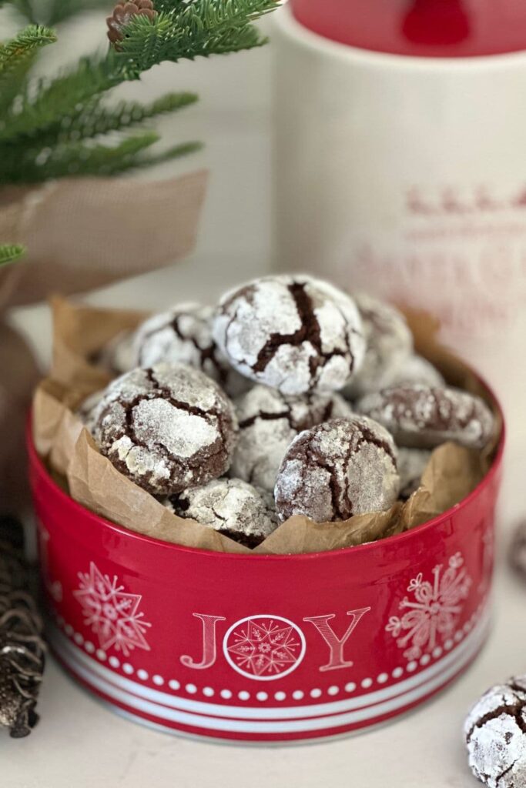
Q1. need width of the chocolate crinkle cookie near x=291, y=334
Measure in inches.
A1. The true width of the chocolate crinkle cookie near x=291, y=334 is 2.0 inches.

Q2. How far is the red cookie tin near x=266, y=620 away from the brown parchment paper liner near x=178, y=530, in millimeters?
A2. The direct distance between the red cookie tin near x=266, y=620 and the brown parchment paper liner near x=178, y=530 works out to 40 millimeters.

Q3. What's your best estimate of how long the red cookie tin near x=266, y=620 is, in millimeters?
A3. Along its longest axis, the red cookie tin near x=266, y=620 measures 142 millimeters.

